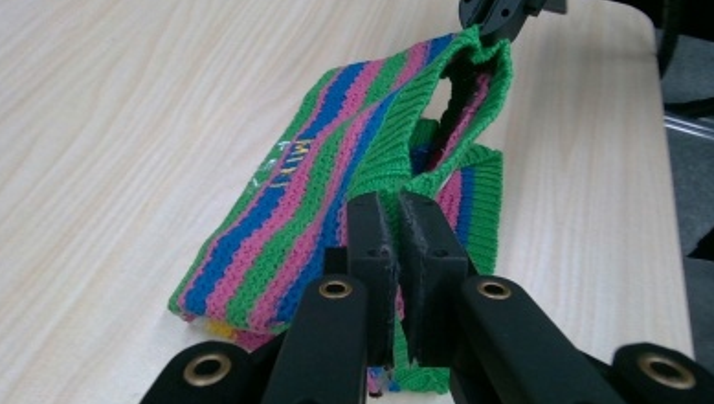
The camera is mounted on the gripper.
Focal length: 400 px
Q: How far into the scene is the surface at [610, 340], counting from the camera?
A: 7.6 inches.
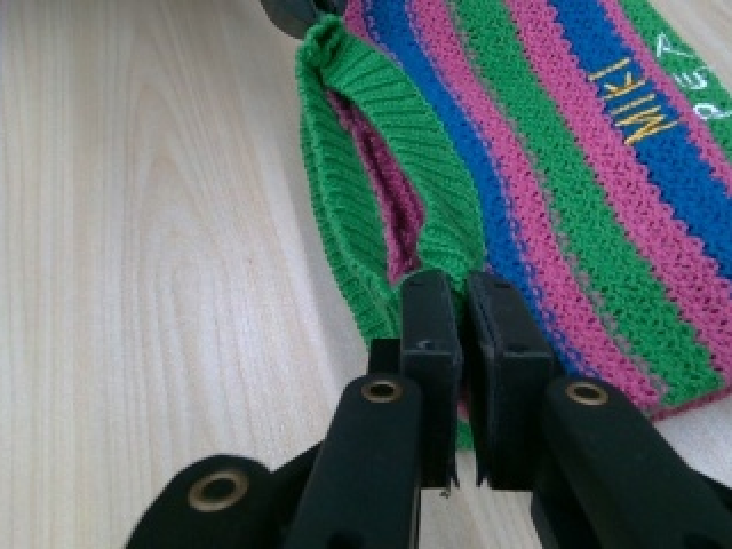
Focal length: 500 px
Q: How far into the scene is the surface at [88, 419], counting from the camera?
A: 6.2 inches.
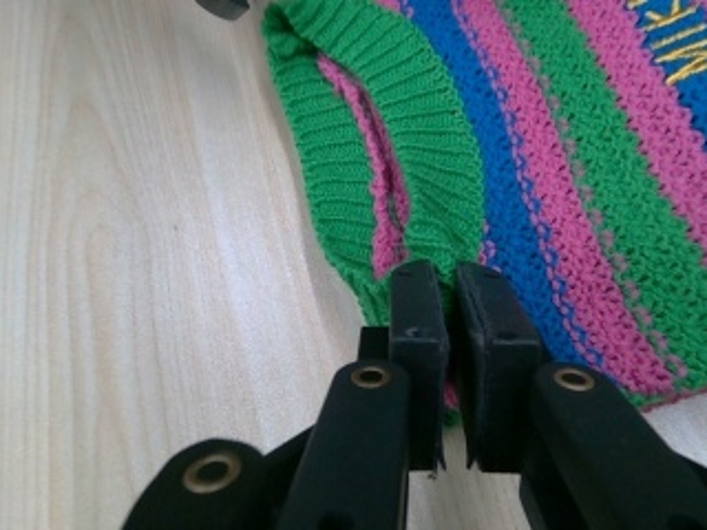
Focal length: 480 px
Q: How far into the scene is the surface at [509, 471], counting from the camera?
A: 2.8 inches.
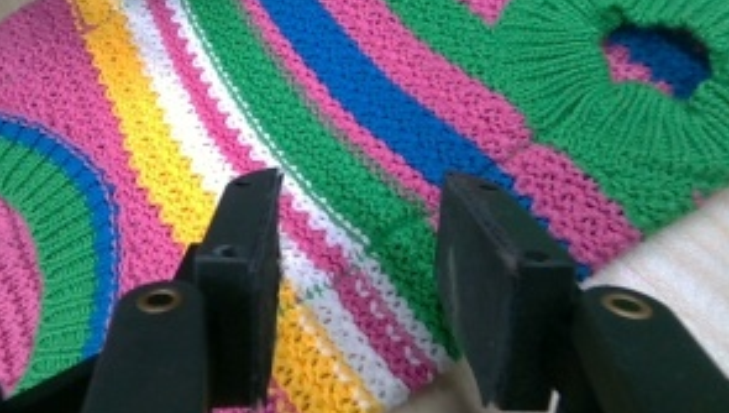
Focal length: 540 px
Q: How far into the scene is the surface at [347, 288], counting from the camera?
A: 4.7 inches.
